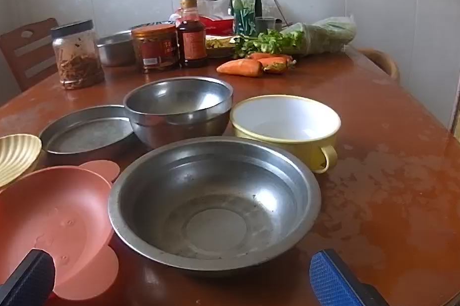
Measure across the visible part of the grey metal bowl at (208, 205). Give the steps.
Real size ≈ 14.1 cm
Edge pixels: (108, 206), (320, 206)
Size in the image = 320 - 108 = 212 px
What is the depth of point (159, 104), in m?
0.362
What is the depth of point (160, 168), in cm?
25.7
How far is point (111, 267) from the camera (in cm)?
17.6
